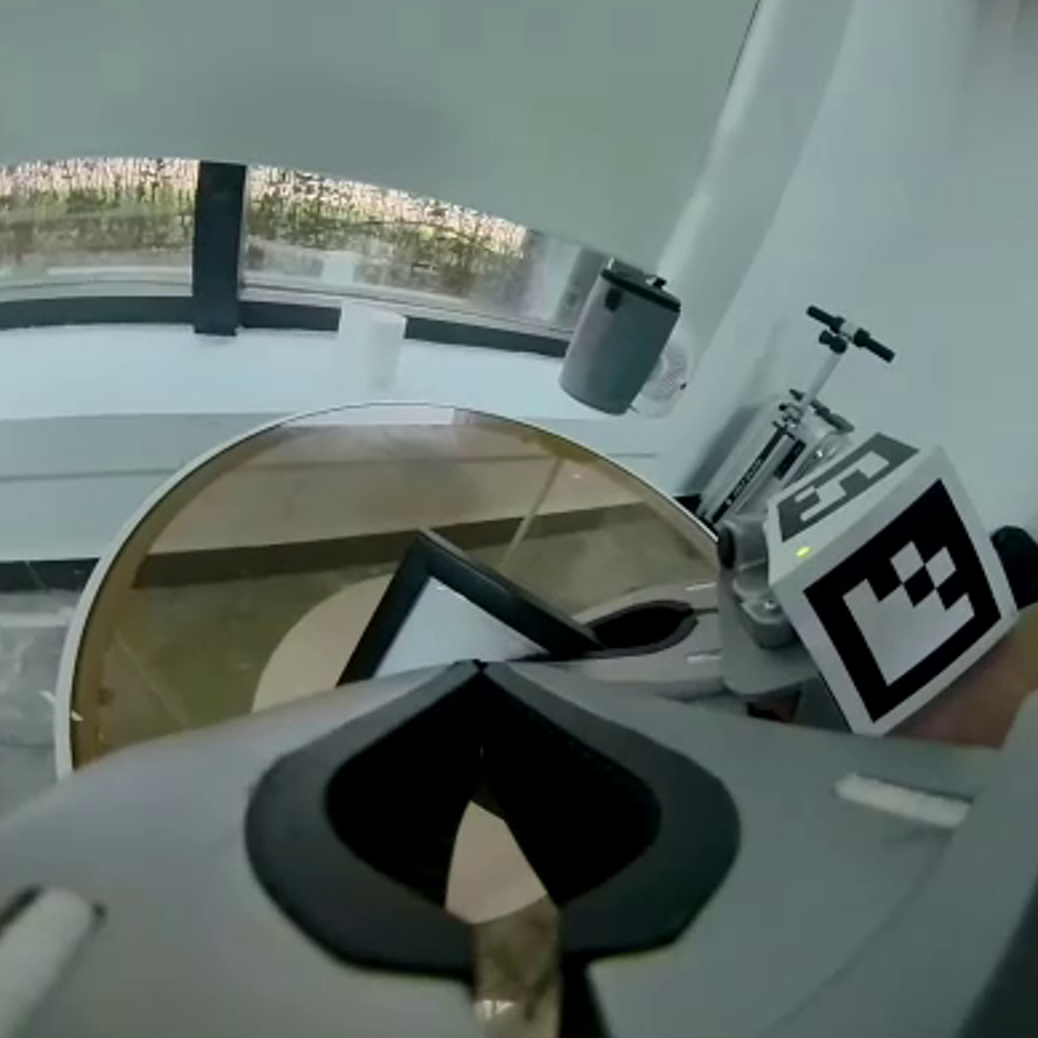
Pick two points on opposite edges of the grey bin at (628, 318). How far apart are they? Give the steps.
Physical size ≈ 19.0 cm
Edges: (579, 322), (657, 358)
Size in pixels = √((657 − 579)² + (358 − 322)²) = 86 px
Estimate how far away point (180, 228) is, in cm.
62.8
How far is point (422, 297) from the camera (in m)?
0.959
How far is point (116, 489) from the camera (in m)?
0.487
